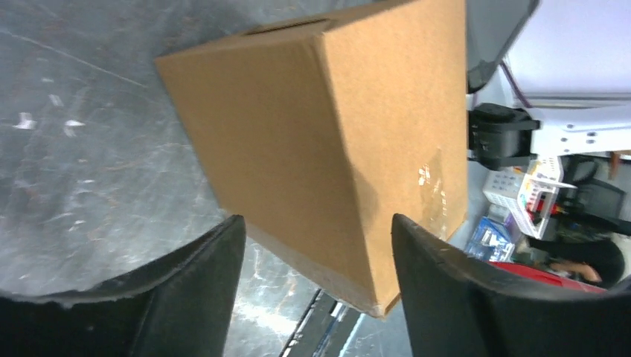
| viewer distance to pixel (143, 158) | 10.2 inches. |
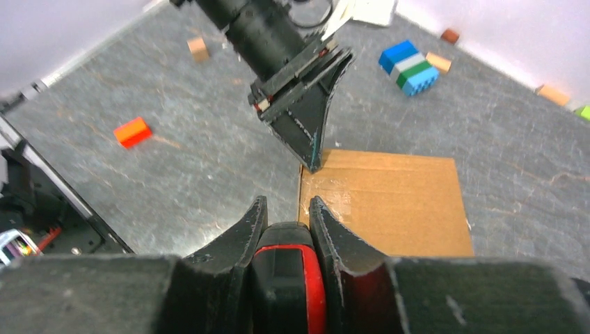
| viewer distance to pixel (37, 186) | 18.8 inches. |
